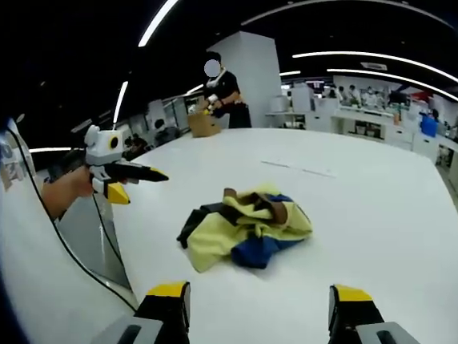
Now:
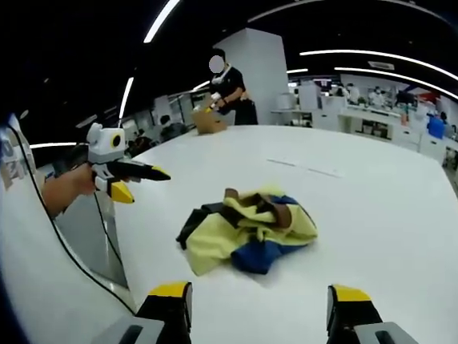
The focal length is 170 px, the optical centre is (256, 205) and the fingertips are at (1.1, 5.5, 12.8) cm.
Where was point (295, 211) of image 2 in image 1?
[291, 208]
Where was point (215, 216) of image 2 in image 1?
[215, 215]
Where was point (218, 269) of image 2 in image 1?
[219, 265]
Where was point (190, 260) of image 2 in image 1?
[191, 257]
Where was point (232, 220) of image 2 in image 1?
[231, 218]
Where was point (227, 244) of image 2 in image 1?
[227, 241]
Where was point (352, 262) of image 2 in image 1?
[347, 256]
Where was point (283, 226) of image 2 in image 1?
[280, 222]
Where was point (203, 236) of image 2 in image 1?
[203, 234]
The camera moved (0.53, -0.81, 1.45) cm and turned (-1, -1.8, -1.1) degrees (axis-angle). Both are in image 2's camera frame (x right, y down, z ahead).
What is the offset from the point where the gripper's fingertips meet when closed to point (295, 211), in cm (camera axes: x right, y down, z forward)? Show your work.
Match in image 1: (291, 208)
Lens distortion: small
Without the rotation = (291, 208) rotated by (1, 1.8, 1.1) degrees = (297, 206)
Shift in y = 206 - 211 = -5 px, too small to triangulate
Estimated depth ≈ 25.2 cm
Right of the camera ≈ 6.0 cm
Down from the camera ≈ 1.0 cm
From the fingertips = (right, down, depth) - fingertips = (6.0, 1.0, 25.2) - (1.1, 5.5, 12.8) = (4.9, -4.5, 12.4) cm
Between the fingers? no
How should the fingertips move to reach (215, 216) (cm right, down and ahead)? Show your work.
Match in image 1: (215, 215)
Lens distortion: small
Without the rotation = (215, 215) rotated by (1, 1.8, 1.1) degrees = (220, 211)
Shift in x = 220 - 215 = 5 px, too small to triangulate
Estimated depth ≈ 31.0 cm
Right of the camera = (x - centre x) · depth / focal length = (215 - 256) · 31.0 / 170 = -7.5 cm
Down from the camera = (y - centre y) · depth / focal length = (216 - 205) · 31.0 / 170 = 2.0 cm
From the fingertips = (right, down, depth) - fingertips = (-7.5, 2.0, 31.0) - (1.1, 5.5, 12.8) = (-8.6, -3.5, 18.2) cm
Between the fingers? no
